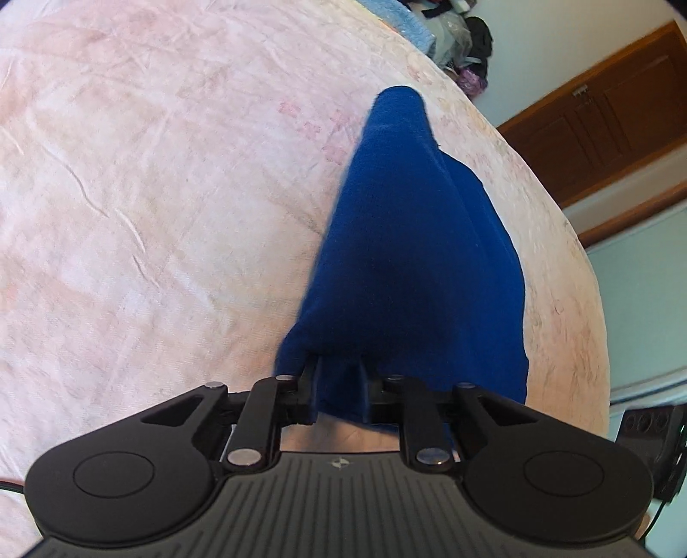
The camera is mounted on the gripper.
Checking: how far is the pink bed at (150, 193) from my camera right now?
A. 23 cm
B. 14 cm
B
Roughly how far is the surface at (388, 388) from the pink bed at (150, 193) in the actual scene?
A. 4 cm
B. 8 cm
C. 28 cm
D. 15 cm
D
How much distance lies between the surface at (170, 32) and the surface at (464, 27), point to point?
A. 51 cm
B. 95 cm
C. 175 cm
C
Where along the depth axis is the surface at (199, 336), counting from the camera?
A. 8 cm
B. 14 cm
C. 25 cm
B
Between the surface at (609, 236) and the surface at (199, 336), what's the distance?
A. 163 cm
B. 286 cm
A
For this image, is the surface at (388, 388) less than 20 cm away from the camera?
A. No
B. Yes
B
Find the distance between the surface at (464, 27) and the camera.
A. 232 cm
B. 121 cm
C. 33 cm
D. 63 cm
B
